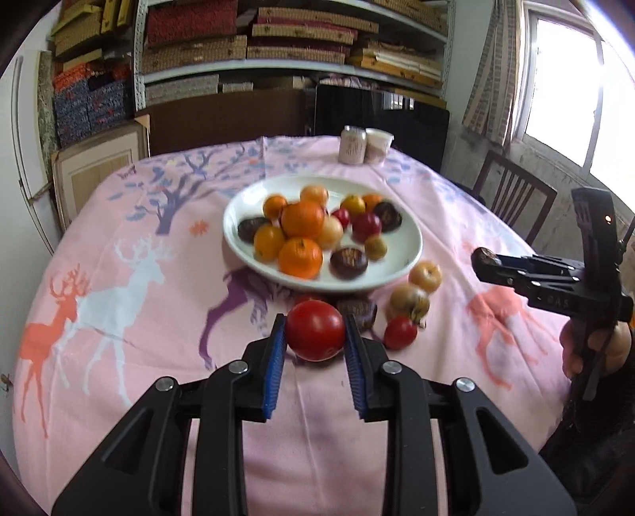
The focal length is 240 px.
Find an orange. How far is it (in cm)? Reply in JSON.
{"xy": [301, 257], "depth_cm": 23.0}
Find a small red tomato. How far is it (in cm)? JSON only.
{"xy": [314, 328], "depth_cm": 11.1}
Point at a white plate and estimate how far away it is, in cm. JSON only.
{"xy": [404, 242], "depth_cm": 30.7}
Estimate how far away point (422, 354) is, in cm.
20.4
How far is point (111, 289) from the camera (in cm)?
21.4
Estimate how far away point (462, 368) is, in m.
0.19
